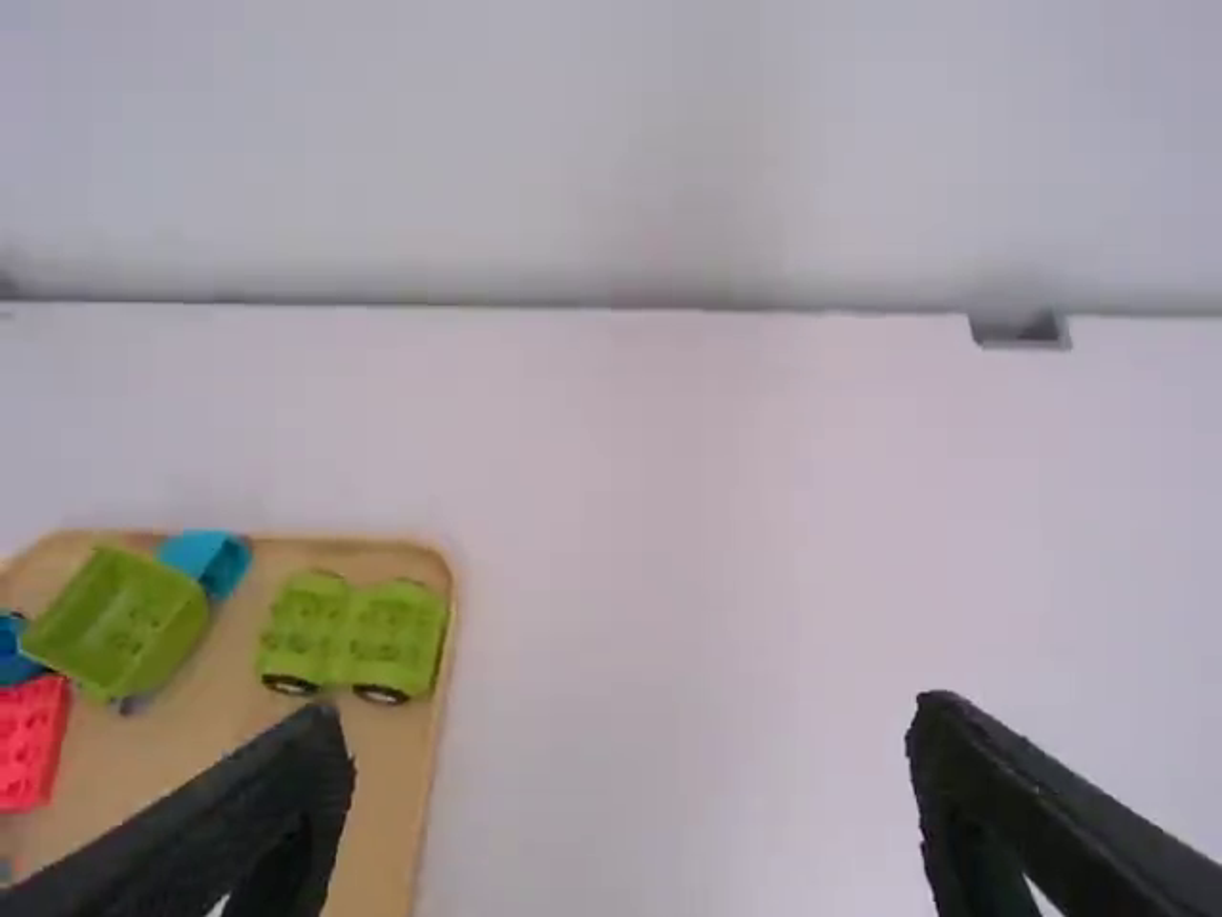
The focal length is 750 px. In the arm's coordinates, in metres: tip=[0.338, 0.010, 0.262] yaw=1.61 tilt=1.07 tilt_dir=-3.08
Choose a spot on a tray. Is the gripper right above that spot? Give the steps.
Tray: pixel (214, 705)
Spot straight below the gripper: below the picture
Error right in the picture: about -0.229 m
Error up in the picture: about 0.095 m
Picture right, in the arm's axes = (cos(yaw), sin(yaw)) = (cos(1.61), sin(1.61)) = (-0.039, 0.999)
Picture up, in the arm's axes = (-sin(yaw), cos(yaw)) = (-0.999, -0.039)
Move = error right * picture right + error up * picture up = -0.229 * (-0.039, 0.999) + 0.095 * (-0.999, -0.039) = (-0.086, -0.232) m
Goal = tip + move = (0.338, 0.010) + (-0.086, -0.232) = (0.252, -0.222) m
Distance to move = sqrt((-0.086)^2 + (-0.232)^2) = 0.247 m
Lined up (within 0.02 m)? 0.247 >= 0.02, so no
